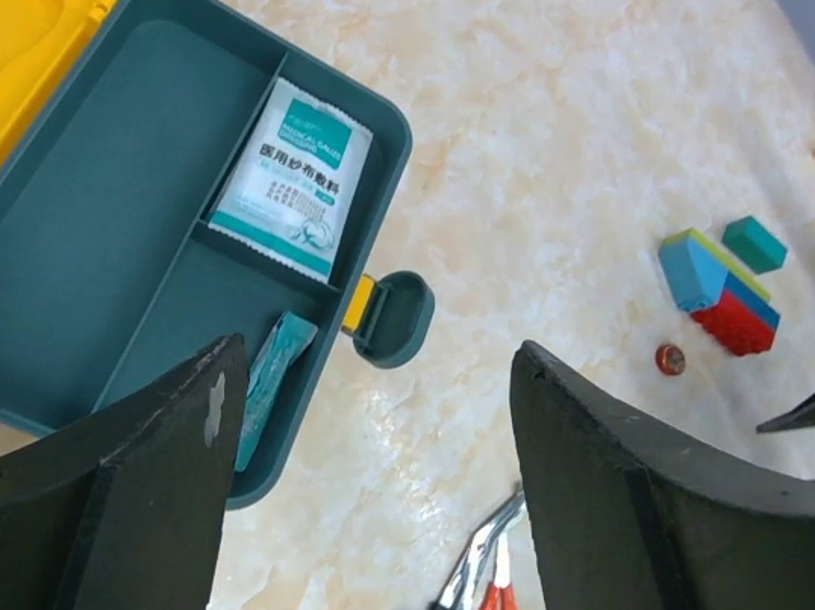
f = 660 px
**Which side of the gauze pack do I put my fingers on to slide it farther from the gripper, left or right, in the camera view?
a: left b: right**
b

**When packing items in order from the camera's right side to its left side, would the gripper be packed before the gauze pack?
a: no b: yes**
b

**Was the camera aimed too far left to have the dark teal compartment tray near [82, 283] centred?
a: no b: yes**
a

